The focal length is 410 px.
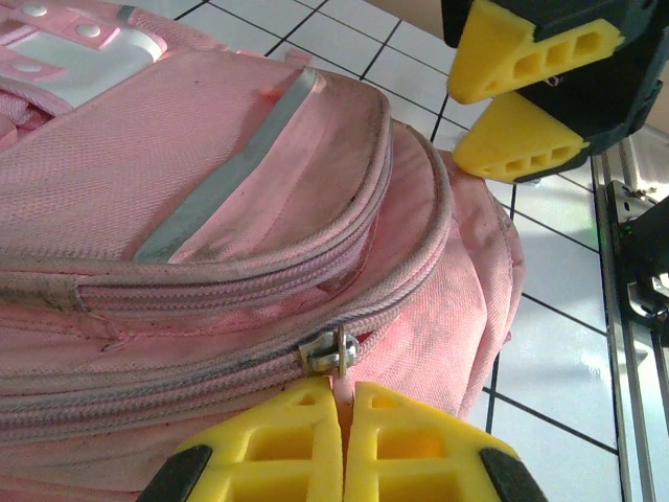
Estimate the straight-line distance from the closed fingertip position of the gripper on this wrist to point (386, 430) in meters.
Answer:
0.02

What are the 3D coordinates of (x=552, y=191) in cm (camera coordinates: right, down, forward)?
(24.1, -6.7, 45.1)

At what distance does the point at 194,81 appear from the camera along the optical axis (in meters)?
0.22

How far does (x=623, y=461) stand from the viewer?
28.5 centimetres

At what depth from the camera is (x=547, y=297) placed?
0.36 metres

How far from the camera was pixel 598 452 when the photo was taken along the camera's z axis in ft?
0.94

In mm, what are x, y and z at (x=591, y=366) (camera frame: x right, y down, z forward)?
(206, 90, 327)

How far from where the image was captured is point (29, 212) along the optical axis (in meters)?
0.12

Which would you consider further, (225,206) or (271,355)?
(225,206)

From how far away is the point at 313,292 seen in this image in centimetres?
11.9

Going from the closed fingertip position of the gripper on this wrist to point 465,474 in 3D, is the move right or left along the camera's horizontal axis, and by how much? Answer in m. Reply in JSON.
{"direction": "right", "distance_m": 0.018}

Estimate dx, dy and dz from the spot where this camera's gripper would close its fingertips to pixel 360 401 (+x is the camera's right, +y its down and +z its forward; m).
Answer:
(0.004, -0.005, -0.014)

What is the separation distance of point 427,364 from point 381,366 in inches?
0.67

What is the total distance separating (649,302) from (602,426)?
5.76 inches

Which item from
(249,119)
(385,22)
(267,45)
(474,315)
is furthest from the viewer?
(385,22)

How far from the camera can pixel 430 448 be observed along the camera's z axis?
0.07 meters

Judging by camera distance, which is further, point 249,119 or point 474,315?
point 249,119

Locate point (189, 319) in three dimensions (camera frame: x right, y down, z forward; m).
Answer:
(-0.036, 0.017, 0.104)

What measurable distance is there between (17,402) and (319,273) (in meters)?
0.08

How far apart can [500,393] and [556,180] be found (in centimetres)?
28.9

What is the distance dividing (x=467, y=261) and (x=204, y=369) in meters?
0.11

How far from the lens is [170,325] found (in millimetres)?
104

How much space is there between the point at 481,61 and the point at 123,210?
149 mm

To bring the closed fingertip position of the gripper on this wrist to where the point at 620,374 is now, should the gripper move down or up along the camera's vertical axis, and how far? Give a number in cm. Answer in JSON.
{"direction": "down", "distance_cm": 6.4}

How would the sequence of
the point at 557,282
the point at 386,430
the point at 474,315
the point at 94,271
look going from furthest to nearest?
1. the point at 557,282
2. the point at 474,315
3. the point at 94,271
4. the point at 386,430

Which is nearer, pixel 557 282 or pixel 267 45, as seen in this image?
pixel 557 282

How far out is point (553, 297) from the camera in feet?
1.18
